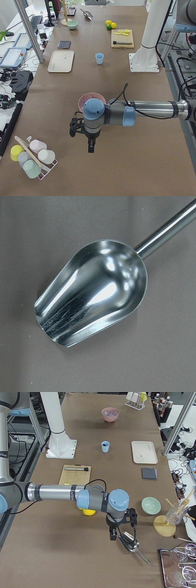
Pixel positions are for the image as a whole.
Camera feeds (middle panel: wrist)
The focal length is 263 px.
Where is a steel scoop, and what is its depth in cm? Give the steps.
Position in the image: (93, 293)
Edges: (100, 240), (146, 287)
Span in pixels = sqrt((146 - 100)^2 + (287 - 240)^2) = 66 px
Actual span ≈ 7.9 cm
Distance from the camera = focal length * actual span / span in pixels = 263 * 7.9 / 66 = 31.5 cm
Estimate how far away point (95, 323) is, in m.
0.327
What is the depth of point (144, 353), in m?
0.349
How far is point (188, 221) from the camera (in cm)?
29.8
